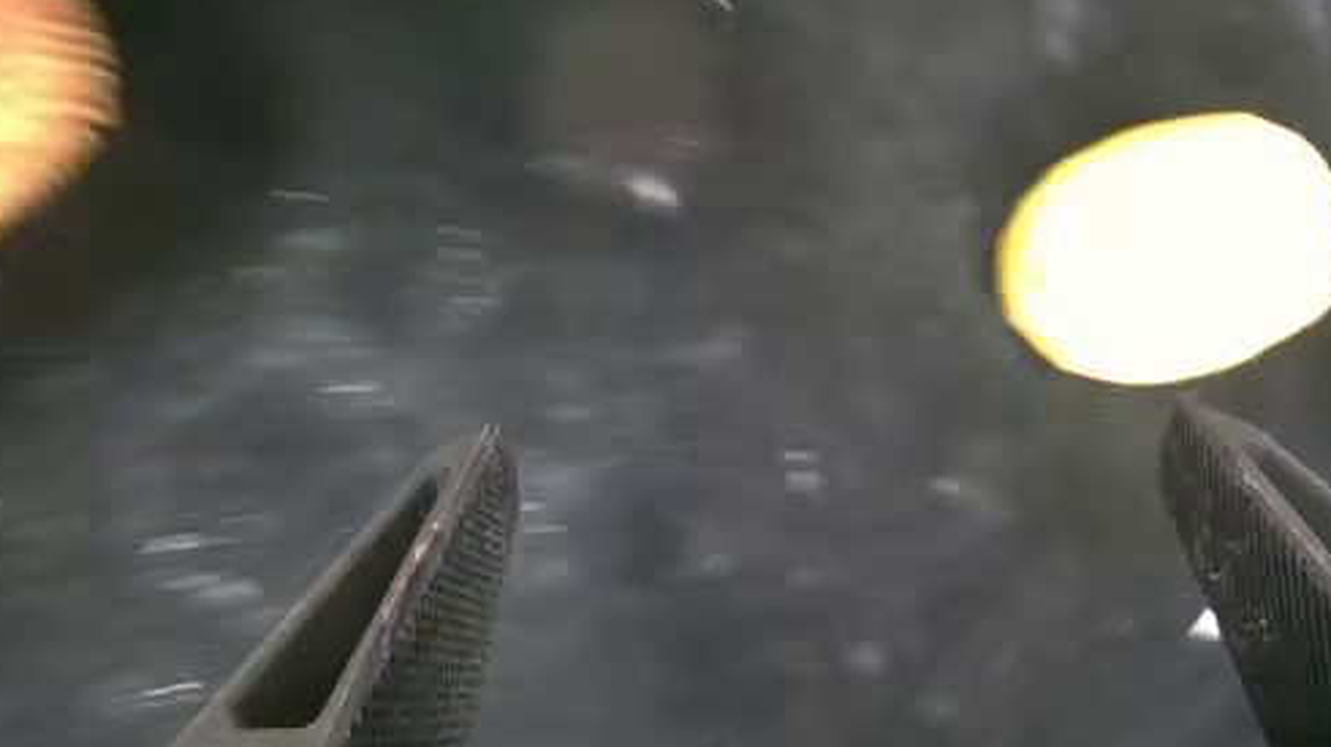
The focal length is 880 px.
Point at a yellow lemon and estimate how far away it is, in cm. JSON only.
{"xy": [1174, 237], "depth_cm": 20.0}
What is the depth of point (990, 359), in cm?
23.2
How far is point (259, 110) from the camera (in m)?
0.17
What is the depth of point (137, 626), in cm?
16.8
